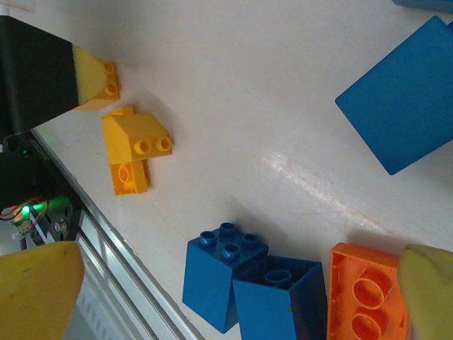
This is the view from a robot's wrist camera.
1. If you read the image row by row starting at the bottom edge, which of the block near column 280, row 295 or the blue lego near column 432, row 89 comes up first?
the block
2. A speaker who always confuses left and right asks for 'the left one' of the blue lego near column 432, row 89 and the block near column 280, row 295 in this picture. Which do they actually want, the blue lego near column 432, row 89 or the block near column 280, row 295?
the blue lego
